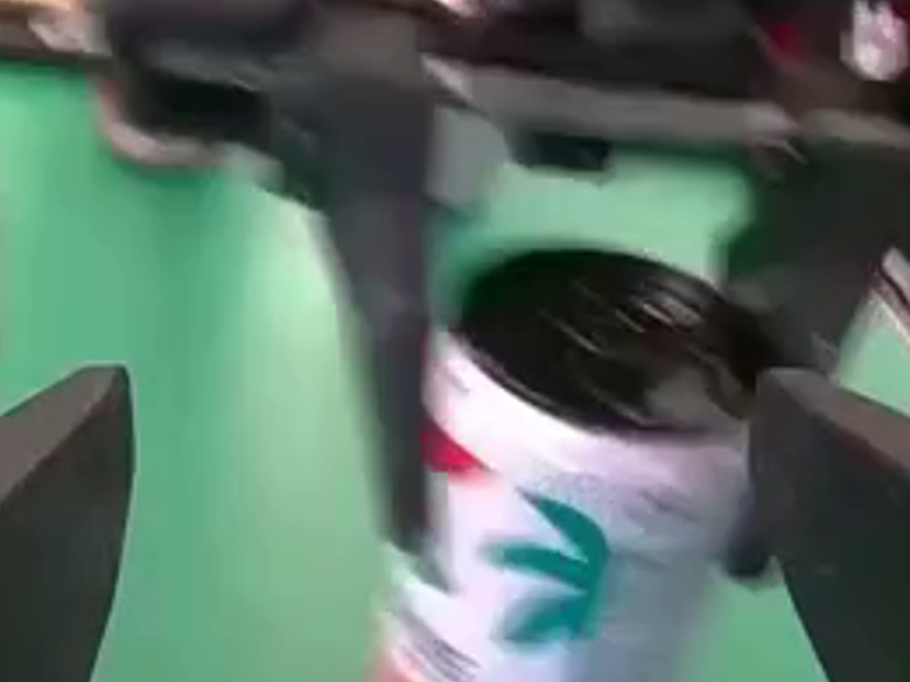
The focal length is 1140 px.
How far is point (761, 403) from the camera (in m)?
0.10
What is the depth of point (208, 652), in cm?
30.6
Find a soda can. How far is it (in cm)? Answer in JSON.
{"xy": [589, 456], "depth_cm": 17.0}
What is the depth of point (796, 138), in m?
0.20
